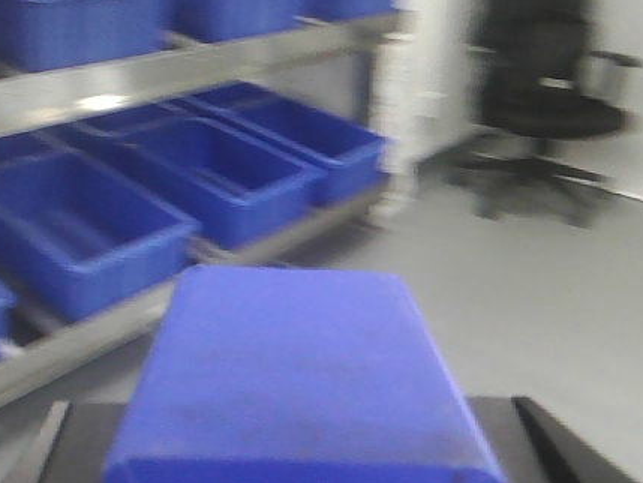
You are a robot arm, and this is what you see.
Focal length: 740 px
Which sits closer to the camera, the surface at (x=65, y=291) or the surface at (x=453, y=416), in this frame?

the surface at (x=453, y=416)

Give me the depth of the surface at (x=111, y=98).

149 cm

Quick one: the surface at (x=111, y=185) or the surface at (x=192, y=356), which is farther out from the camera?

the surface at (x=111, y=185)

Guess how far the surface at (x=239, y=9) is from the lens.

172 cm

Distance between the surface at (x=111, y=185) and the surface at (x=239, y=9) please

56 cm

What depth does the camera see the surface at (x=45, y=116) at?

136 cm

